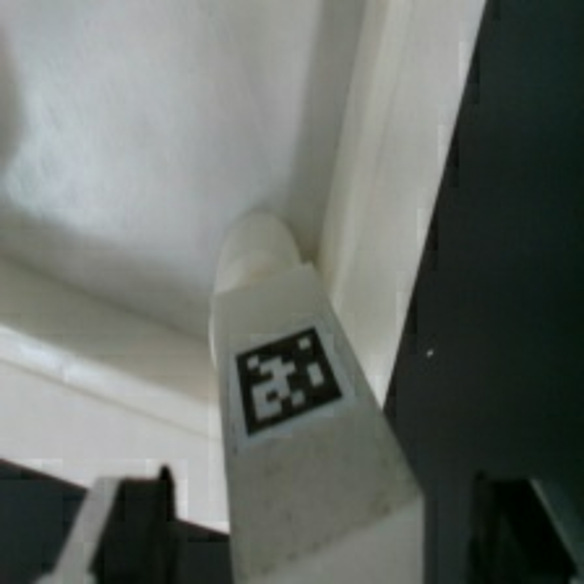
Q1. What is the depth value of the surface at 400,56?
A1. 0.116m.

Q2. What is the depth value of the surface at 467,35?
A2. 0.117m.

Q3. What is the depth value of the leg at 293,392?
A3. 0.085m.

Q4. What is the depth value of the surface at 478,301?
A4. 0.169m.

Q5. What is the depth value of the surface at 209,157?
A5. 0.143m.

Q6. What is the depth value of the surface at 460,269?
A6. 0.165m.

